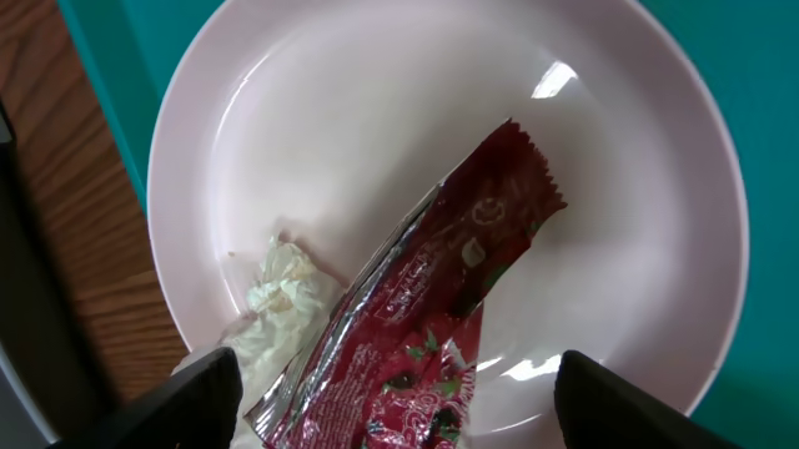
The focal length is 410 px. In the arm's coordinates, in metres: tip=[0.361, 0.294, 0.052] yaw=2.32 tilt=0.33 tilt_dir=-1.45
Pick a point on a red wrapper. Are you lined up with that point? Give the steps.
Red wrapper: at (381, 397)
Going straight down, the gripper lands at: (417, 326)
Gap right in the image: about -0.011 m
Gap up in the image: about -0.025 m
Image right, in the arm's axes = (cos(yaw), sin(yaw)) = (cos(2.32), sin(2.32)) = (-0.681, 0.732)
Image up, in the arm's axes = (-sin(yaw), cos(yaw)) = (-0.732, -0.681)
Move = gap right * image right + gap up * image up = -0.011 * (-0.681, 0.732) + (-0.025) * (-0.732, -0.681) = (0.026, 0.009) m
Target = tip + move = (0.361, 0.294) + (0.026, 0.009) = (0.387, 0.303) m
Distance to move = sqrt(0.026^2 + 0.009^2) = 0.028 m
Lined up (within 0.02 m)? 0.028 >= 0.02, so no
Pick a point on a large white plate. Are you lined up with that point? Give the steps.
Large white plate: at (337, 95)
Going straight down, the gripper lands at: (417, 326)
Gap right in the image: about -0.037 m
Gap up in the image: about 0.066 m
Image right, in the arm's axes = (cos(yaw), sin(yaw)) = (cos(2.32), sin(2.32)) = (-0.681, 0.732)
Image up, in the arm's axes = (-sin(yaw), cos(yaw)) = (-0.732, -0.681)
Move = gap right * image right + gap up * image up = -0.037 * (-0.681, 0.732) + 0.066 * (-0.732, -0.681) = (-0.023, -0.072) m
Target = tip + move = (0.361, 0.294) + (-0.023, -0.072) = (0.338, 0.222) m
Distance to move = sqrt((-0.023)^2 + (-0.072)^2) = 0.076 m
Lined up (within 0.02 m)? 0.076 >= 0.02, so no
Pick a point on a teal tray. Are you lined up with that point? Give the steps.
Teal tray: at (737, 35)
Going straight down, the gripper lands at: (417, 326)
Gap right in the image: about 0.080 m
Gap up in the image: about 0.080 m
Image right, in the arm's axes = (cos(yaw), sin(yaw)) = (cos(2.32), sin(2.32)) = (-0.681, 0.732)
Image up, in the arm's axes = (-sin(yaw), cos(yaw)) = (-0.732, -0.681)
Move = gap right * image right + gap up * image up = 0.080 * (-0.681, 0.732) + 0.080 * (-0.732, -0.681) = (-0.113, 0.004) m
Target = tip + move = (0.361, 0.294) + (-0.113, 0.004) = (0.248, 0.298) m
Distance to move = sqrt((-0.113)^2 + 0.004^2) = 0.113 m
Lined up (within 0.02 m)? 0.113 >= 0.02, so no
